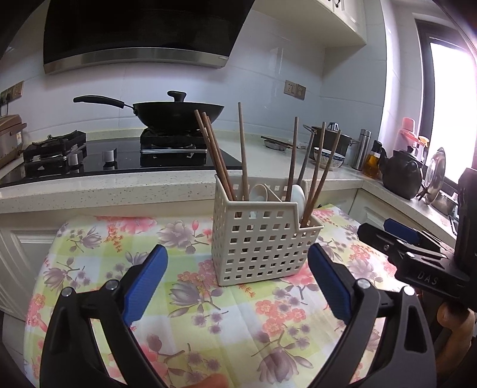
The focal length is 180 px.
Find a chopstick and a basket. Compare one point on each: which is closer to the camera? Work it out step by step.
Chopstick: at (246, 186), depth ≈ 26.5 cm
Basket: at (264, 244), depth ≈ 22.8 cm
Compare the depths: 22.8 < 26.5
Closer: basket
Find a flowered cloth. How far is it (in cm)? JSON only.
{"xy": [267, 333], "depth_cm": 18.8}
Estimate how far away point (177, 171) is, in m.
0.387
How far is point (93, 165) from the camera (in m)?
0.346
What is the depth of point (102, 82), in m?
0.551
